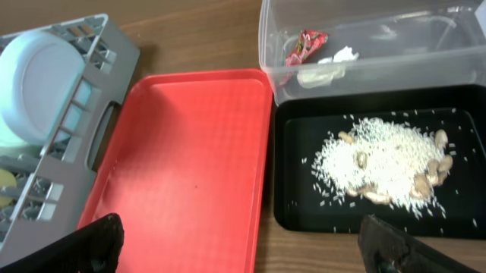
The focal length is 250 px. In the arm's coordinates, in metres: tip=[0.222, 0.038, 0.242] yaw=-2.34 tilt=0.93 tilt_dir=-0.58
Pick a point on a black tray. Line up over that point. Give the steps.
Black tray: at (304, 205)
Going straight down, the gripper lands at: (289, 252)
Gap right in the picture: about 0.025 m
Gap up in the picture: about 0.058 m
Picture right, in the arm's axes = (cos(yaw), sin(yaw)) = (cos(-2.34), sin(-2.34)) = (-0.696, -0.718)
Picture up, in the arm's axes = (-sin(yaw), cos(yaw)) = (0.718, -0.696)
Move = gap right * picture right + gap up * picture up = 0.025 * (-0.696, -0.718) + 0.058 * (0.718, -0.696) = (0.024, -0.058) m
Target = tip + move = (0.222, 0.038) + (0.024, -0.058) = (0.246, -0.020) m
Distance to move = sqrt(0.024^2 + (-0.058)^2) = 0.063 m
Already lined up (within 0.02 m)? 0.063 >= 0.02, so no
